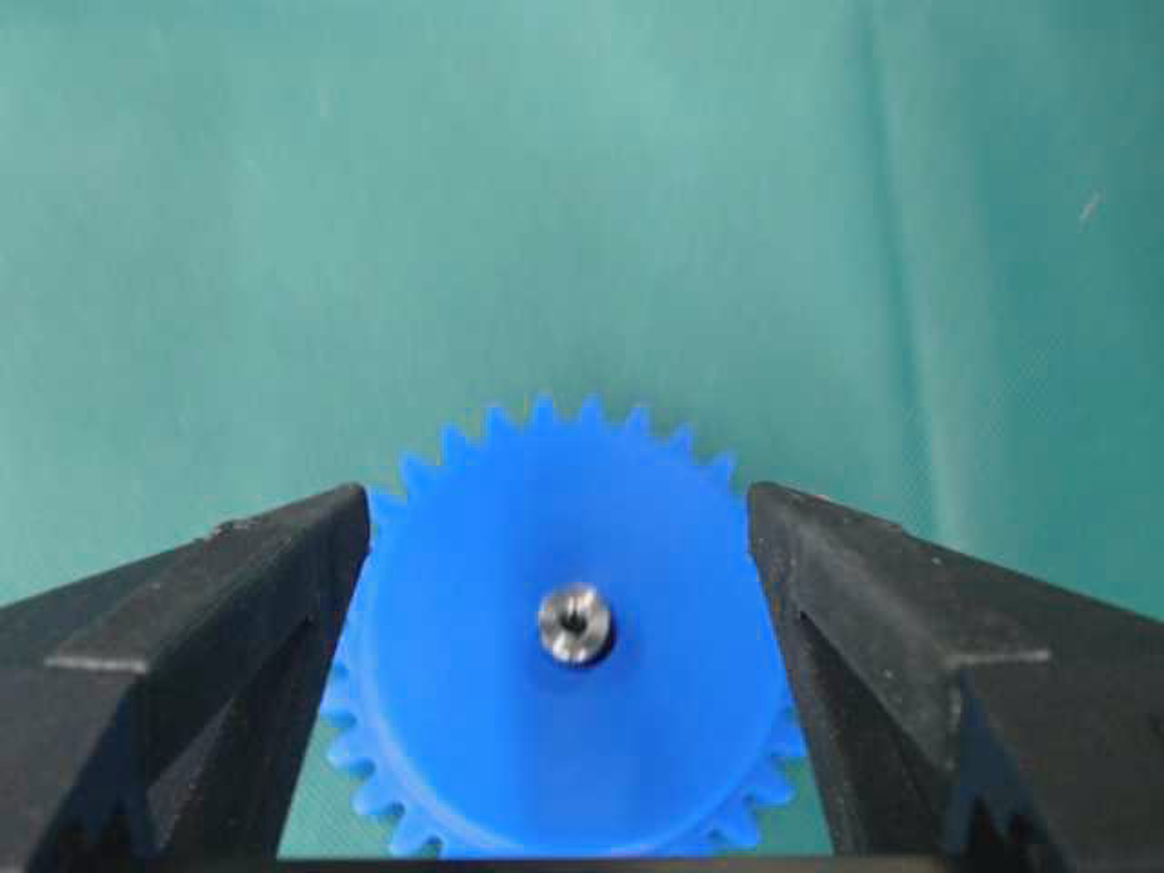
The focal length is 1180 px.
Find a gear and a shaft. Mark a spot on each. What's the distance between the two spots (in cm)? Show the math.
Gear: pixel (462, 657), depth ≈ 19.2 cm
Shaft: pixel (573, 622), depth ≈ 19.4 cm
Offset across the image ≈ 1.9 cm
Depth offset = 19.4 − 19.2 = 0.2 cm
Total distance = √(offset across the image² + depth offset²) = √(1.9² + 0.2²) = 1.9 cm
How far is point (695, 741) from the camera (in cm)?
19.1
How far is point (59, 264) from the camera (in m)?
0.24
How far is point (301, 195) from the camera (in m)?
0.25
